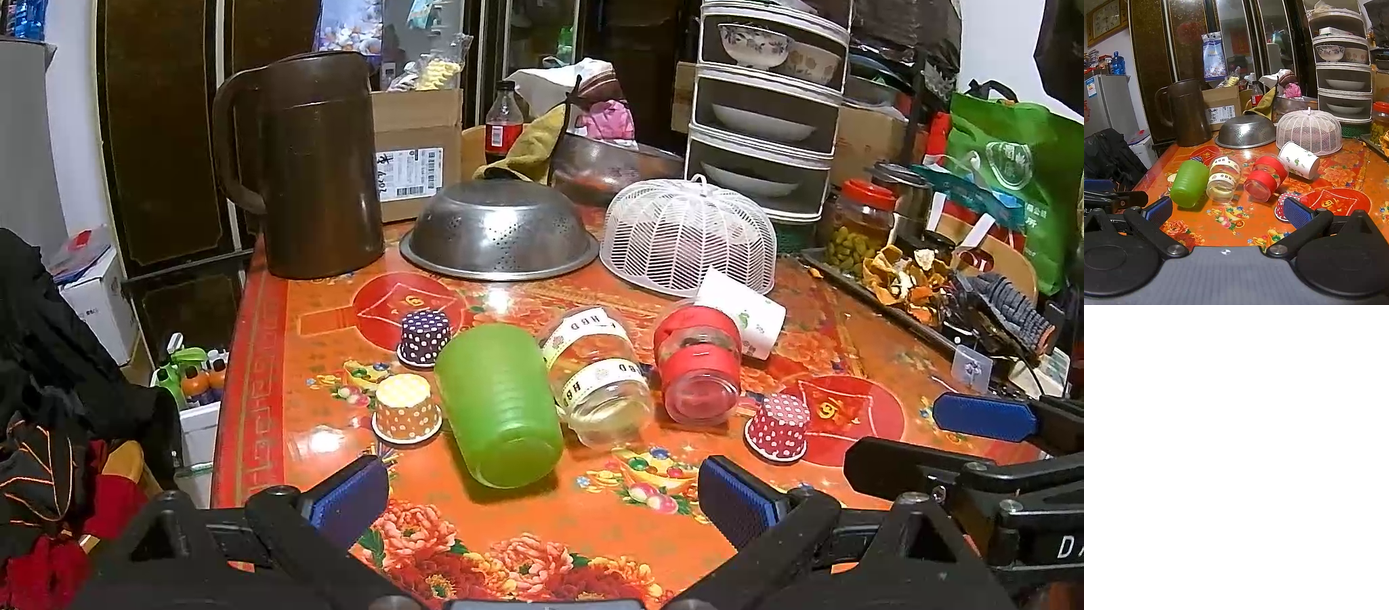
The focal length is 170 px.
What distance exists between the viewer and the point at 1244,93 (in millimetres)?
804

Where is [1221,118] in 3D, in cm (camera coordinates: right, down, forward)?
(-6.7, -15.4, 78.8)

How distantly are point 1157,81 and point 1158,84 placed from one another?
27 millimetres

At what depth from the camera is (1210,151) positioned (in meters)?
0.60

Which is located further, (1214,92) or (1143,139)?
(1143,139)

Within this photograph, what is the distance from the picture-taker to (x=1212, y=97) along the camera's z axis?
74.8 cm

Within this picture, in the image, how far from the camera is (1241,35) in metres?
1.06

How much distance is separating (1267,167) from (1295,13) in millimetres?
1315

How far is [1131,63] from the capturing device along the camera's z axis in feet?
4.87

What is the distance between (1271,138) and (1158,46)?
1099mm

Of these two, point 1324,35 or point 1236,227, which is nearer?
point 1236,227

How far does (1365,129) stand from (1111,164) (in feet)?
4.56

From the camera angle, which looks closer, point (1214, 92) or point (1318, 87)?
point (1318, 87)

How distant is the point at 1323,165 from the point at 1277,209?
211 millimetres

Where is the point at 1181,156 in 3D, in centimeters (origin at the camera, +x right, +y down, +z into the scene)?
(-19.0, 1.4, 58.6)

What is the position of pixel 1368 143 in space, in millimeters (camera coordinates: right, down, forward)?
(422, -31, 437)

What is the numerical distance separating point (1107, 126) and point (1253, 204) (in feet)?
4.63

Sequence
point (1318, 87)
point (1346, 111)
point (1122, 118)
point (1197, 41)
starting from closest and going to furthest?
point (1346, 111) → point (1318, 87) → point (1197, 41) → point (1122, 118)

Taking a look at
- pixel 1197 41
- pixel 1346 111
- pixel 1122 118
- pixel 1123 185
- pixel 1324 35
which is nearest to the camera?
pixel 1324 35

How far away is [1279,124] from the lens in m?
0.54

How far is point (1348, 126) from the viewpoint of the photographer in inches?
20.61

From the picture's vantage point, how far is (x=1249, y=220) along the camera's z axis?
0.942 ft

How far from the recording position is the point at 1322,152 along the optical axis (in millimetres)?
438
